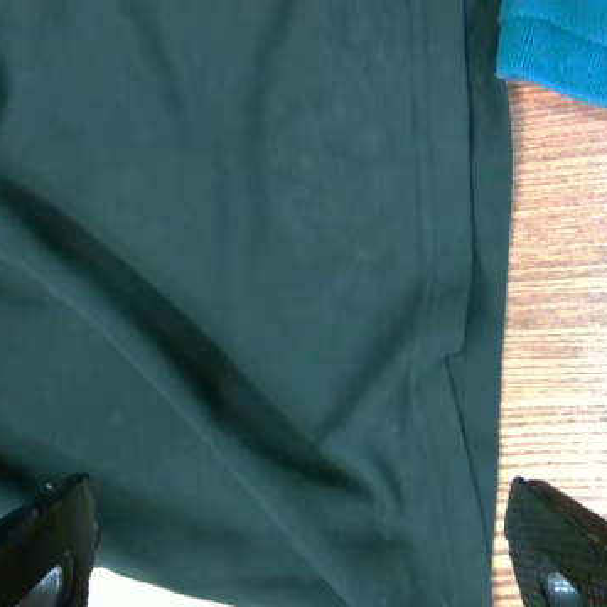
### Can you confirm the jaws are lined up with the black fabric located at 144,208 to within 2 inches? (Y/N)
N

### Quick check: fingertips to the black fabric located at 144,208, along the approach axis, how far? Measure in inches. Digits only.
6.3

